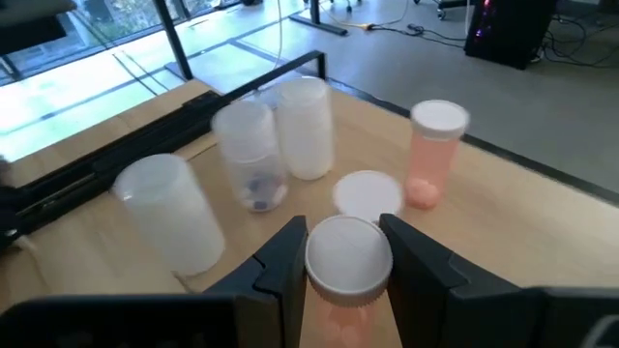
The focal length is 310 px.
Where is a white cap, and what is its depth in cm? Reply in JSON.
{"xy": [349, 257], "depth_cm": 8.9}
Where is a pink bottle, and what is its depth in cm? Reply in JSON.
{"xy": [439, 117], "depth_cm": 15.1}
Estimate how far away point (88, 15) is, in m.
2.749
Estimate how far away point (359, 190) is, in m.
0.122
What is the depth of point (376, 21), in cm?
294.7
